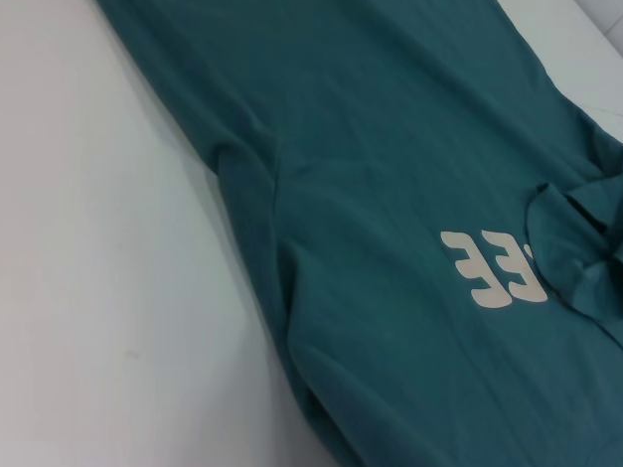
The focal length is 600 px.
Query: which one closer to camera, the spot at [483, 260] or the spot at [355, 304]? Answer in a sentence.
Result: Between the spot at [483, 260] and the spot at [355, 304], the one closer to the camera is the spot at [355, 304].
Query: camera distance: the spot at [525, 164] less than the spot at [157, 330]?
Result: Nope
Query: Is the spot at [119, 454] less than 0.087 m away from where the picture was taken?
Result: Nope
Query: Guess how far the spot at [394, 82] is from the lens. In m, please. Roughly is fine. Tell me briefly.
Result: The spot at [394, 82] is at a depth of 0.46 m.
Query: Let me check the distance from the spot at [483, 260] to the spot at [119, 454]. In m, please. Roughly is fine. Answer in a sentence.
Result: The actual distance between the spot at [483, 260] and the spot at [119, 454] is close to 0.25 m.
Query: Quick one: depth of the spot at [575, 238], in m? Roughly is fine. Answer in a sentence.
Result: Along the camera's viewing axis, the spot at [575, 238] is 0.46 m out.
